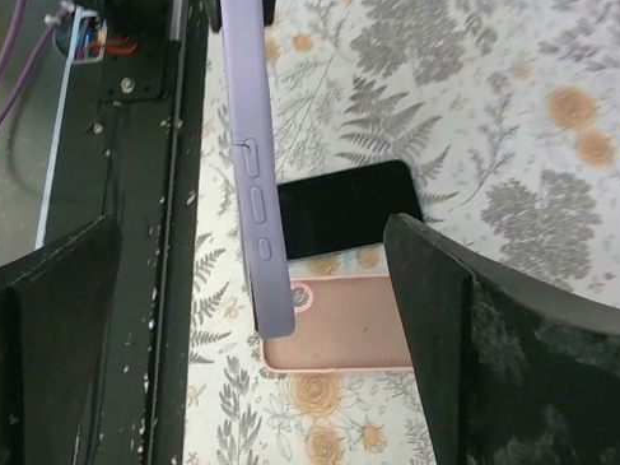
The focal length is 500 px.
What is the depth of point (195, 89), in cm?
51.4
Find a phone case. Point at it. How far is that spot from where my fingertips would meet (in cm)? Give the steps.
Where the fingertips would meet: pixel (248, 229), depth ≈ 14.9 cm
Phone case: pixel (346, 315), depth ≈ 41.1 cm
Forward = object depth - fingertip depth = 41.1 - 14.9 = 26.2 cm
Right of the fingertips ≈ 7.8 cm
Down from the fingertips ≈ 10.5 cm
Total distance = √(forward² + right² + down²) = √(26.2² + 7.8² + 10.5²) = 29.3 cm
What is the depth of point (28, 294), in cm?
9.2
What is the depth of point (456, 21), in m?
0.480
